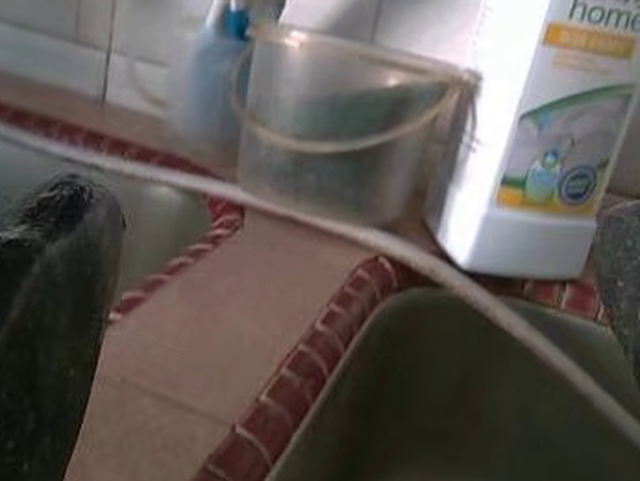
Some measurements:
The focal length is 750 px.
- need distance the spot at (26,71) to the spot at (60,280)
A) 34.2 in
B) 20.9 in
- B)
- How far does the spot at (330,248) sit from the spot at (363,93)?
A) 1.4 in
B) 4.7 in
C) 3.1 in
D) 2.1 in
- C)
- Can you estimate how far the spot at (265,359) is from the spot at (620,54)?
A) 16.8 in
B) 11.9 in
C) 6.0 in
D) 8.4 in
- D)
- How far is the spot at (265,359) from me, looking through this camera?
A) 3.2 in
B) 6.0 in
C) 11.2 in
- C)
